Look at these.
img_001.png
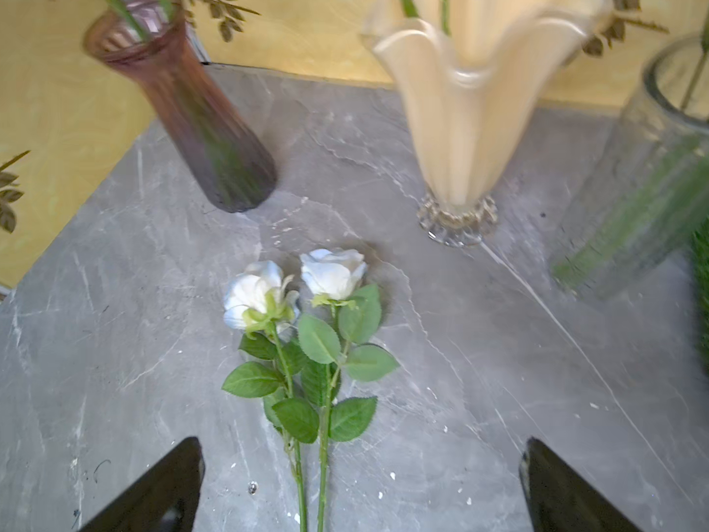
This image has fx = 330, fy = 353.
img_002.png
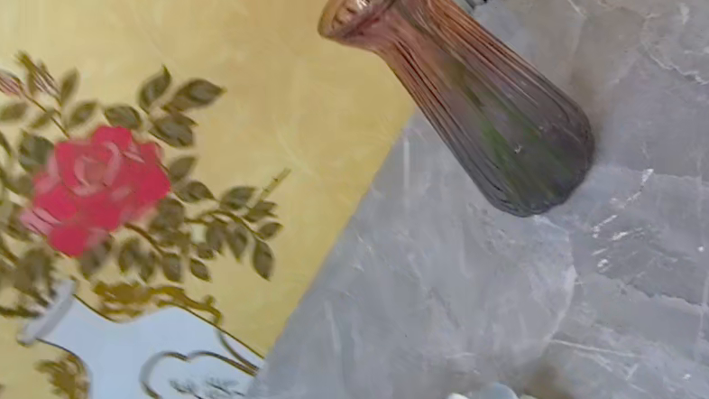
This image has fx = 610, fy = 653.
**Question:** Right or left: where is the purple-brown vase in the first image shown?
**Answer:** Left

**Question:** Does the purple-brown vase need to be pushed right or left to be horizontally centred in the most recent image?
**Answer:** Left

